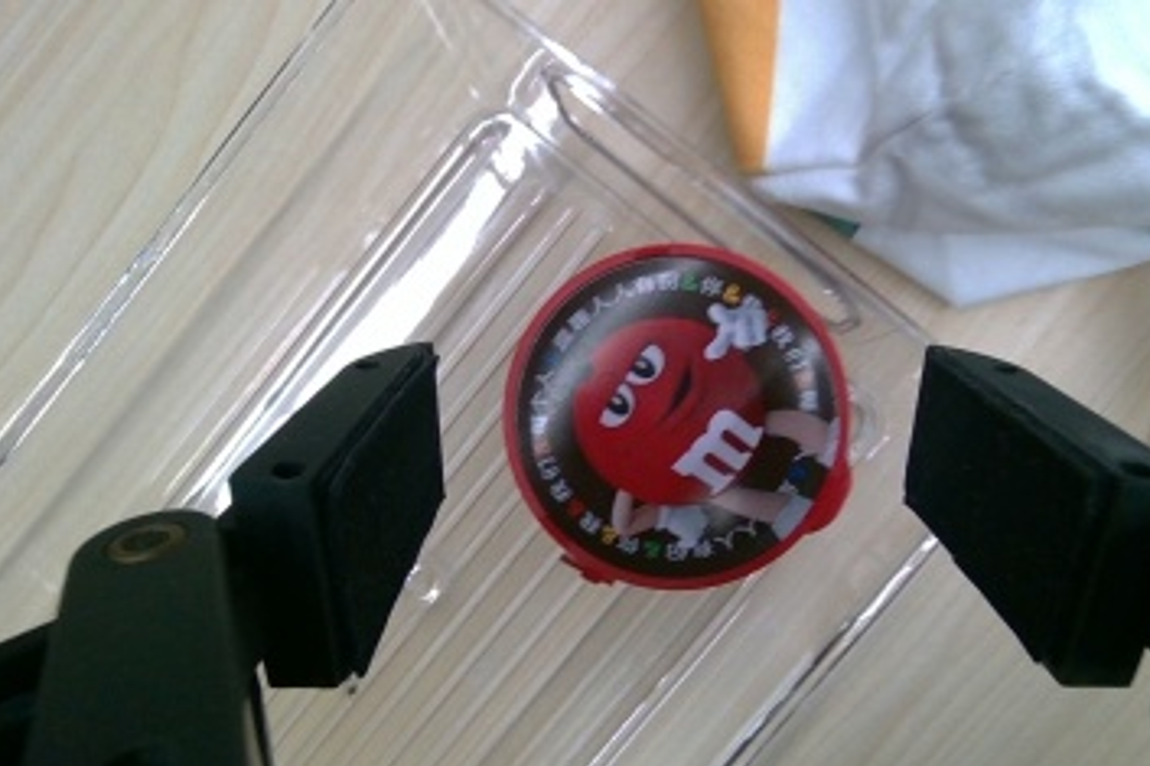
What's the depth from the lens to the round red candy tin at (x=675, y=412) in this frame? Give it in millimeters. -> Somewhere near 129 mm.
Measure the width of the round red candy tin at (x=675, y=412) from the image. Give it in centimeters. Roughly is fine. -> Something like 6 cm.
